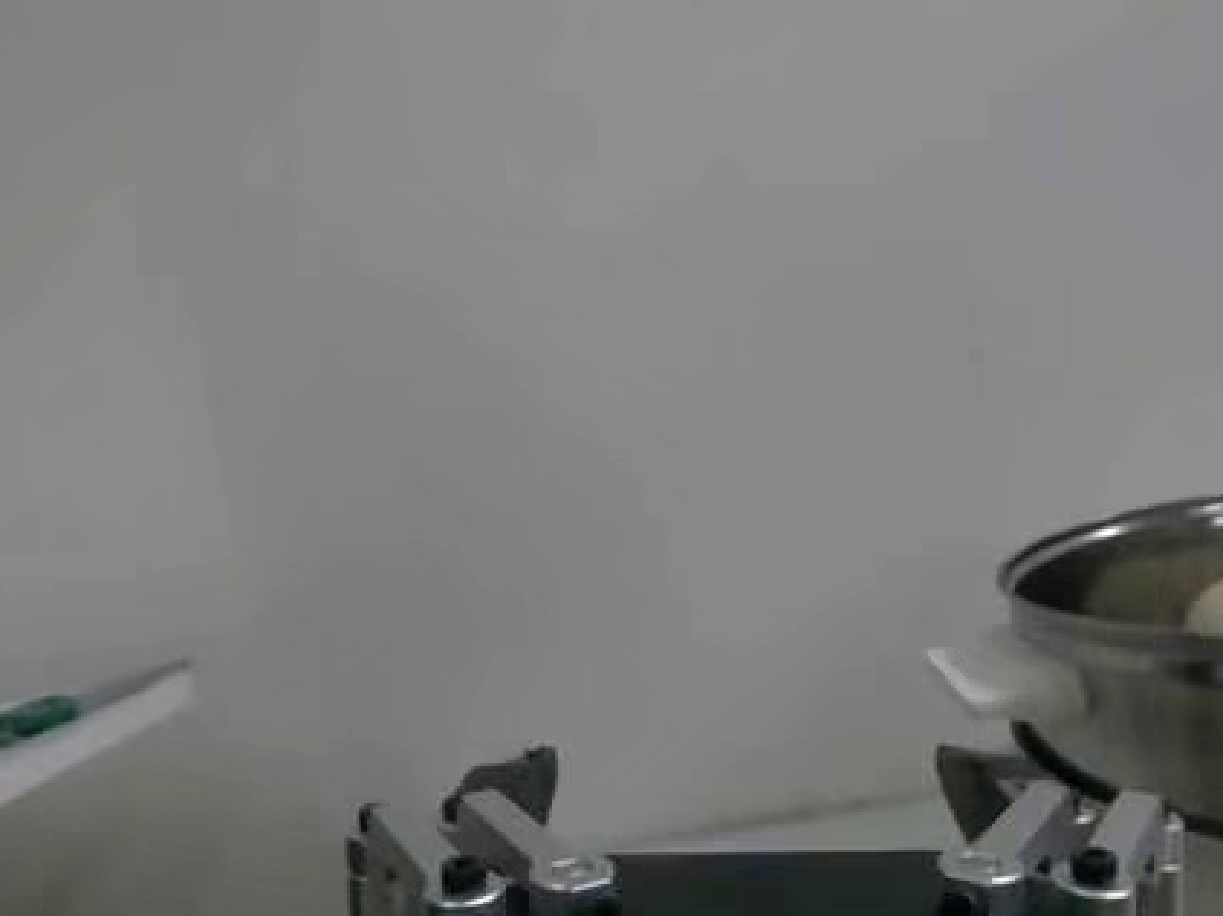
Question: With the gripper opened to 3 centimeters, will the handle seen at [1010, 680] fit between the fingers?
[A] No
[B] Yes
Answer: A

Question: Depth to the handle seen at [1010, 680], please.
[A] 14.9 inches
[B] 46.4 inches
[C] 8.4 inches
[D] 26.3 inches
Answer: A

